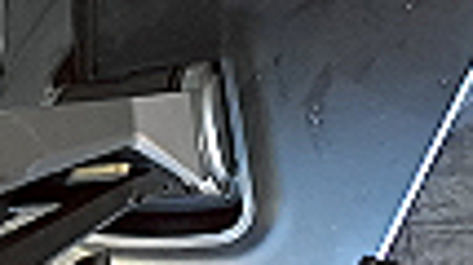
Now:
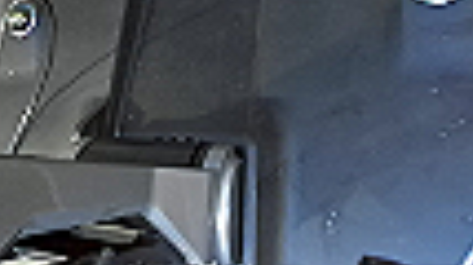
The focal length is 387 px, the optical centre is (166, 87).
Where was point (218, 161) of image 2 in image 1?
[196, 80]
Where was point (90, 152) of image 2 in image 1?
[67, 99]
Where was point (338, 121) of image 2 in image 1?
[306, 16]
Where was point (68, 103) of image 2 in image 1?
[34, 58]
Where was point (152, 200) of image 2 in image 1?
[136, 130]
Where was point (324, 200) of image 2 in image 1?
[306, 96]
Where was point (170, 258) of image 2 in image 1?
[166, 182]
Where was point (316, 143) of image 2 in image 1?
[288, 42]
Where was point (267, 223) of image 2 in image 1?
[254, 129]
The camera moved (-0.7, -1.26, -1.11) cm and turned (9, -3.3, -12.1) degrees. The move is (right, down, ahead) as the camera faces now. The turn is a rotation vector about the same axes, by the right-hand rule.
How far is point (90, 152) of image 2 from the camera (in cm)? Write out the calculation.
Same point in image 1: (67, 99)
Lens distortion: small
Without the rotation = (67, 99) rotated by (-9, 3.3, 12.1) degrees = (82, 141)
Parallax in y = 141 − 152 = -11 px
Pixels from centre = 141 − 87 = 54 px
Depth = (focal length × move down − pixels from centre × move ahead) ÷ parallax = (387 × (-1.26) − 54 × (-1.11)) ÷ (-11) = (-487.62 − (-59.94)) ÷ (-11) = -427.68 ÷ (-11) = 38.9 cm
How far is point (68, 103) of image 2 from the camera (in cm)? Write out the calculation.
Same point in image 1: (34, 58)
Lens distortion: small
Without the rotation = (34, 58) rotated by (-9, 3.3, 12.1) degrees = (61, 94)
Parallax in y = 94 − 103 = -9 px, too small to triangulate
Estimated depth ≈ 52.3 cm
